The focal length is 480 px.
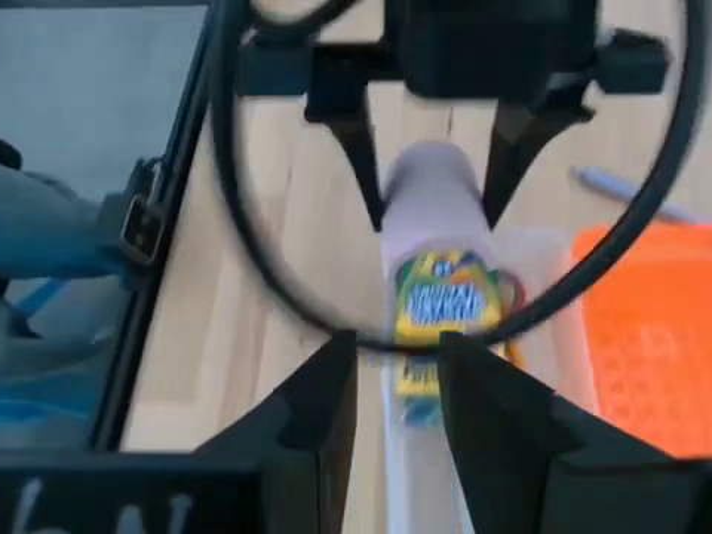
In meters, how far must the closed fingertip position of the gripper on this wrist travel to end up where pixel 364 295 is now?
0.27

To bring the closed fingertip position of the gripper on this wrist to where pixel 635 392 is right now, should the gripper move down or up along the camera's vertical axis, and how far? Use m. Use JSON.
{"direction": "down", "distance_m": 0.069}

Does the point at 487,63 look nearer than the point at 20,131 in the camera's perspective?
Yes

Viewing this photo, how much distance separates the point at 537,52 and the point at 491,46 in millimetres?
14

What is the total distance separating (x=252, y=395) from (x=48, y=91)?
62.77 inches

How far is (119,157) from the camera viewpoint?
1.38 meters

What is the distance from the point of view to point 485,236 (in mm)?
248

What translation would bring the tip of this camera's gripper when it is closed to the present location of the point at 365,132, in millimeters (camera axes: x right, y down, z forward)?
(-6, -77, 101)

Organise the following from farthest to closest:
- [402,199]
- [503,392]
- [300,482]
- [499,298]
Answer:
[499,298] > [402,199] > [503,392] > [300,482]

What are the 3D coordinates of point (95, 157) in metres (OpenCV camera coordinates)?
(-0.759, -0.318, 1.386)

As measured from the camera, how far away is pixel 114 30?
157.4 centimetres

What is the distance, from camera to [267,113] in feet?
1.49

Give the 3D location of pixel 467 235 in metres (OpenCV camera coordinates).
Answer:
(0.056, -0.016, 0.239)

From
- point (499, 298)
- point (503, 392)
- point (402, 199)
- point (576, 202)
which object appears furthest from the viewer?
point (576, 202)

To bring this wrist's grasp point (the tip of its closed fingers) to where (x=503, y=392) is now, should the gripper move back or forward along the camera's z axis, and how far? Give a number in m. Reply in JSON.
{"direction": "back", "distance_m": 0.037}

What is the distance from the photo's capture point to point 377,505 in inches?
12.56

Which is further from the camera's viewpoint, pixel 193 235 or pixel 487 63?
pixel 193 235

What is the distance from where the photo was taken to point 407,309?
32.9 cm

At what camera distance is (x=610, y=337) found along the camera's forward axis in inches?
13.57

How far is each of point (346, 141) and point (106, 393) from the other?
0.28 metres

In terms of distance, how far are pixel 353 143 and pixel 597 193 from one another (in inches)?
10.46

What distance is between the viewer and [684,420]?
0.32 m

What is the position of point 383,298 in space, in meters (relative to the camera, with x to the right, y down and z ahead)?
(0.021, 0.025, 0.373)

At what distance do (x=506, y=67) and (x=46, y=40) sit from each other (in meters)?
1.94

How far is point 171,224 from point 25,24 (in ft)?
5.75

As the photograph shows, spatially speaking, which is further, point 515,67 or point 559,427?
point 515,67

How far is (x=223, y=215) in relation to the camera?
0.42 meters
